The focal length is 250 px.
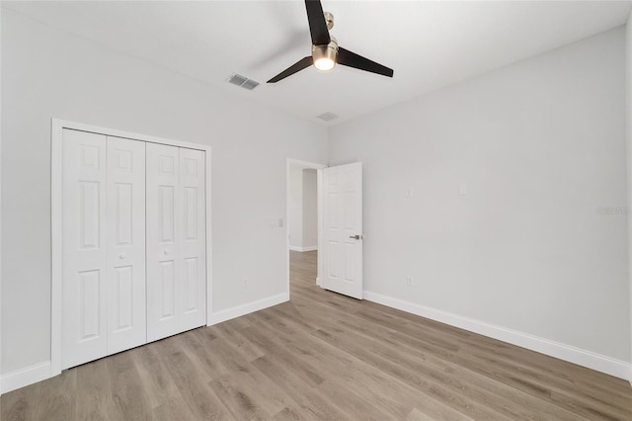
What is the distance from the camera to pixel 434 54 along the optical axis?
2.54 meters

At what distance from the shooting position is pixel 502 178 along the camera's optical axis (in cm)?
276

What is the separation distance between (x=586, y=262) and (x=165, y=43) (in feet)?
14.6

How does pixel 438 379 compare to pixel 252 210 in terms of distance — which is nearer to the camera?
pixel 438 379

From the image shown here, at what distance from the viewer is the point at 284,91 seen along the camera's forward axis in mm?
3309

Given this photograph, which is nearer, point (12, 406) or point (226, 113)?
point (12, 406)

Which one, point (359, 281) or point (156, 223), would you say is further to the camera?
point (359, 281)

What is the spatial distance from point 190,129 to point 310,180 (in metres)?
6.20

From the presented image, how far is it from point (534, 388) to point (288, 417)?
1939 millimetres

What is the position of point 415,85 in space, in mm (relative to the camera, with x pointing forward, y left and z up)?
(3170, -1253, 1577)

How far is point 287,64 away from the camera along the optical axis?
275cm

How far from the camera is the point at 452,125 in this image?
3.13 m

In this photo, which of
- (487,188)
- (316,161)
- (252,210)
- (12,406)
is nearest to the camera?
(12,406)

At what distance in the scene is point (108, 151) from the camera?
2447 millimetres

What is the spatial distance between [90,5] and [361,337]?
387 cm

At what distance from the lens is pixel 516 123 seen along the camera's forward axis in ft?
8.74

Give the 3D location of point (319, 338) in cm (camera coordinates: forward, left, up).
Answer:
(278, -4, -142)

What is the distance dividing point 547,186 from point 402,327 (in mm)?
2154

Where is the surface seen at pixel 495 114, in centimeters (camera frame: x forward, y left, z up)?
(281, -201, 108)

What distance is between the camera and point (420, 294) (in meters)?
3.43

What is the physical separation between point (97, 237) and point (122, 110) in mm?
1285

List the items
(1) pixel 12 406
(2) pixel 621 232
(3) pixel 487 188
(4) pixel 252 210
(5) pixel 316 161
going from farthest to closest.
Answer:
1. (5) pixel 316 161
2. (4) pixel 252 210
3. (3) pixel 487 188
4. (2) pixel 621 232
5. (1) pixel 12 406

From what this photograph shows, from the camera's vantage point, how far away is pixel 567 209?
2398 millimetres
